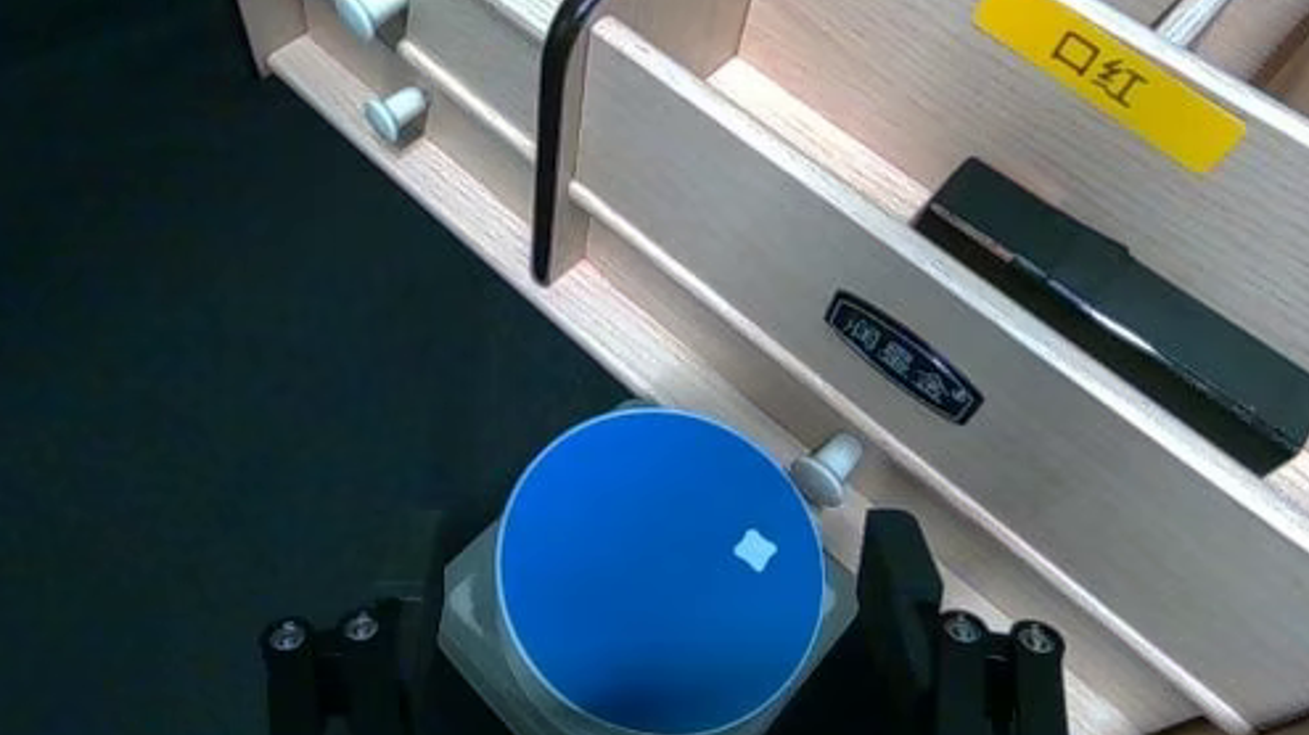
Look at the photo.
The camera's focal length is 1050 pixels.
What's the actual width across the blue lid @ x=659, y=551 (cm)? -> I'd put it at 5.2 cm.
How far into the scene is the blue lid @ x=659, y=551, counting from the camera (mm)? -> Maybe 169 mm.
